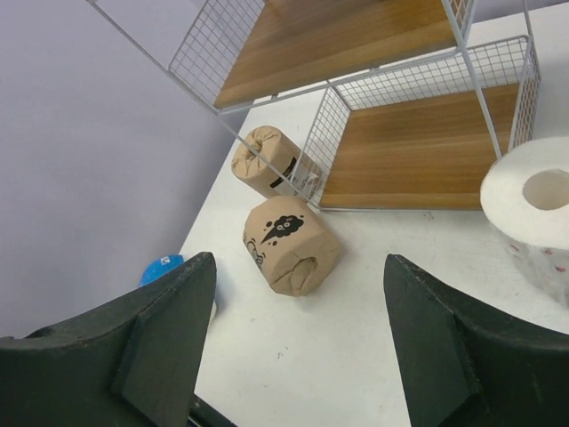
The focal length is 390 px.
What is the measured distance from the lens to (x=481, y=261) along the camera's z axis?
1.415 feet

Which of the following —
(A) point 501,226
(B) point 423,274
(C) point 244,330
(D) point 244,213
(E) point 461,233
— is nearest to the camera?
(B) point 423,274

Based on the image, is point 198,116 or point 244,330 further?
point 198,116

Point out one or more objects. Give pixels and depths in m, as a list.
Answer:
- tan roll [289,244]: 0.506 m

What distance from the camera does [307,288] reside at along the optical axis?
0.549 metres

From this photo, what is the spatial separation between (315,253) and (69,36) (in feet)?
1.931

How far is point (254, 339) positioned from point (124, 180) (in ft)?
1.398

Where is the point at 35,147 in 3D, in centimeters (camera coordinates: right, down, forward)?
(-42.5, -11.3, 67.8)

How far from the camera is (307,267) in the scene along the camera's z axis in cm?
53.1

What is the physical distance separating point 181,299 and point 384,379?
39.9 centimetres

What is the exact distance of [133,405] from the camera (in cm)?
7.9

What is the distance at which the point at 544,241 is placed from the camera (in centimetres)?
29.6

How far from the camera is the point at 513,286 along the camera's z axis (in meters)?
0.398

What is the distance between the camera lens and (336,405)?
0.463 metres

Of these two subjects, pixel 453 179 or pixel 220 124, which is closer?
pixel 453 179

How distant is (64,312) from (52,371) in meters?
0.801

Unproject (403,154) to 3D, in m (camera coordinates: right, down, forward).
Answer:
(0.176, -0.087, 0.560)

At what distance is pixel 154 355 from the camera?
90 mm
